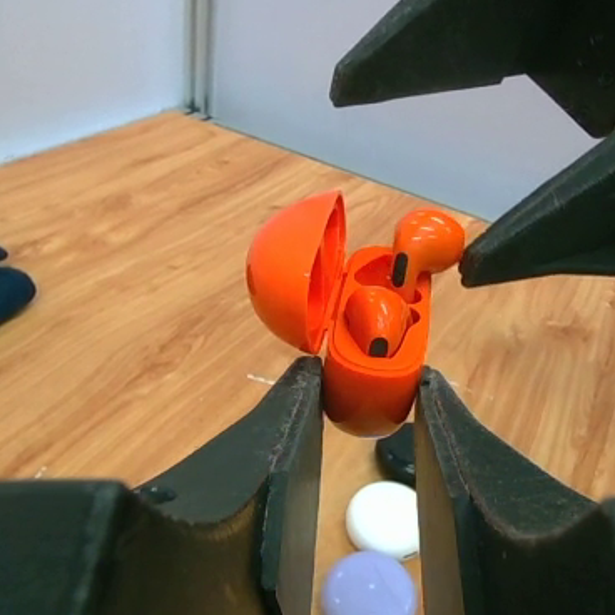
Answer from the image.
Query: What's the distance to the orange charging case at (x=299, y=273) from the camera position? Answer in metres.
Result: About 0.124 metres from the camera.
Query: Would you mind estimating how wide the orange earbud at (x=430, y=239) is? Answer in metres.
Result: It measures about 0.019 metres.
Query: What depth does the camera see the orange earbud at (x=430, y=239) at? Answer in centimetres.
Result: Its depth is about 14.3 centimetres.
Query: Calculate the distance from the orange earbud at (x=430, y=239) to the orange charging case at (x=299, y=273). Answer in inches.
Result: Around 1.3 inches, point to point.
